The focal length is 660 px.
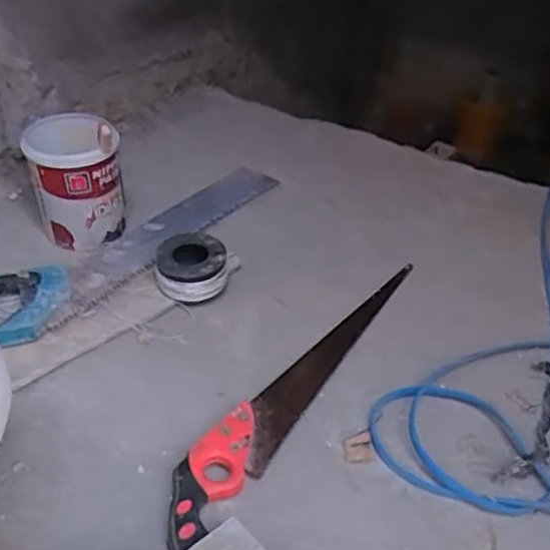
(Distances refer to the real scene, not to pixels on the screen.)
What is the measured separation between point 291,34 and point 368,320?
2.891ft

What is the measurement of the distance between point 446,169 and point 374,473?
641 mm

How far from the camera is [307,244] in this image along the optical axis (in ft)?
2.946

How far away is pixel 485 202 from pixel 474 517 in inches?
22.24

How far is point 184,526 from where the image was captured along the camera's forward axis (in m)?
0.535

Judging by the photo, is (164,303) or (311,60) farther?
(311,60)

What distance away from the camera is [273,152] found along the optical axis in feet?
3.606

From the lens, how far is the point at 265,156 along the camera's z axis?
108.7 centimetres

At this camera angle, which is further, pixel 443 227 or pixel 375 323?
pixel 443 227

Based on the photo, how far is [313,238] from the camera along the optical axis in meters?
0.913

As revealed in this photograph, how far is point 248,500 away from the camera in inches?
22.89

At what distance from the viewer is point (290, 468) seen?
0.610 meters

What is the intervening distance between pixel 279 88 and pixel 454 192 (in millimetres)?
590

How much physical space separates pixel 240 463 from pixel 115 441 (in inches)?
5.06

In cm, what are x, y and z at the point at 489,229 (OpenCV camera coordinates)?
(30.3, -6.2, 95.0)

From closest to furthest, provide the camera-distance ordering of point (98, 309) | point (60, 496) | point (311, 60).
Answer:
point (60, 496) < point (98, 309) < point (311, 60)

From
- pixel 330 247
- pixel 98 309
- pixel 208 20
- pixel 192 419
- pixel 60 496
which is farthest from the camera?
pixel 208 20

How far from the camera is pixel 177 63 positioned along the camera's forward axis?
47.35 inches

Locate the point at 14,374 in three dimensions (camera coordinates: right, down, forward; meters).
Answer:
(-0.267, 0.102, 0.675)

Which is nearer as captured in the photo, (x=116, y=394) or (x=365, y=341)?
(x=116, y=394)

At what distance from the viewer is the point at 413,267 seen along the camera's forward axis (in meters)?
0.877

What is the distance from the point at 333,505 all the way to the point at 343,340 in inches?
8.62

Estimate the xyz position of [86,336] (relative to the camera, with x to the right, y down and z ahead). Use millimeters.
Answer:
(-207, 68, 727)
